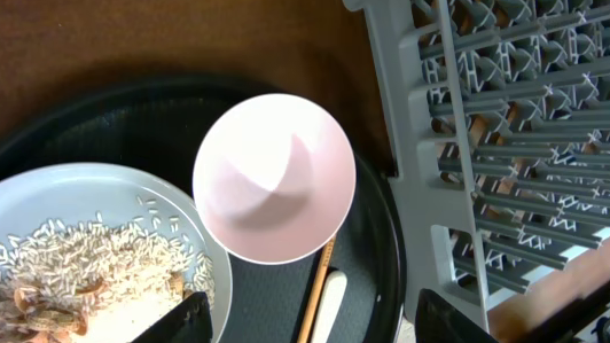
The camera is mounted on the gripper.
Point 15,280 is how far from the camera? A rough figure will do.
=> 238 mm.
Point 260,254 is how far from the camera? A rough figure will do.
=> 268 mm.
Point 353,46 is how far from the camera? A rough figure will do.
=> 333 mm.
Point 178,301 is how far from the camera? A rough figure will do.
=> 277 mm.
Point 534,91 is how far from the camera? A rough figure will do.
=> 362 mm.
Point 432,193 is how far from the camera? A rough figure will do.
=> 295 mm.
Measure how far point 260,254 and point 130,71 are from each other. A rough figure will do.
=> 159 mm.
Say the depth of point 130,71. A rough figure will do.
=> 267 mm.
